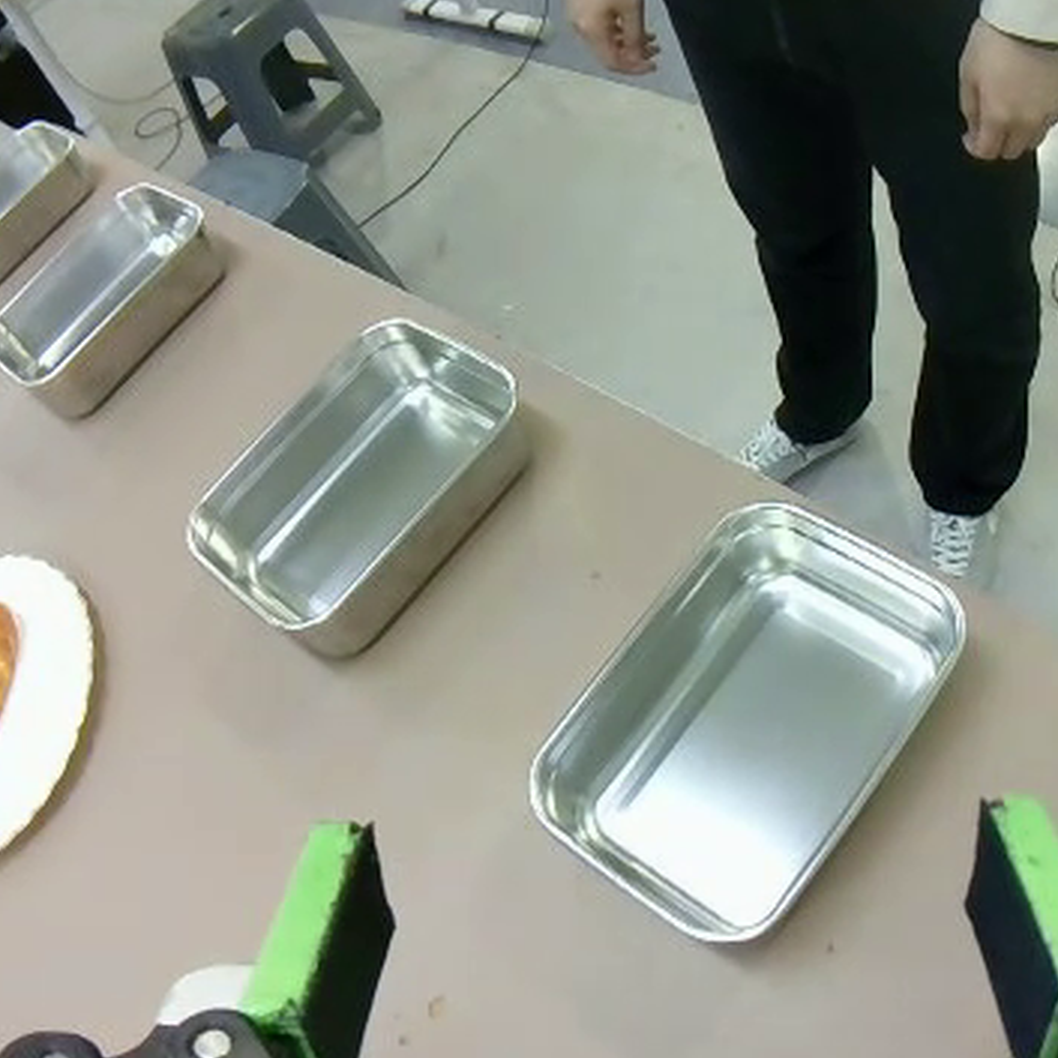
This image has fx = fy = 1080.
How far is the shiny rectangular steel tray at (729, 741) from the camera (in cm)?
49.1
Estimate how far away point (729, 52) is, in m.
0.933
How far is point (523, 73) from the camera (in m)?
2.387
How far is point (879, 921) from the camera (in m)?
0.446
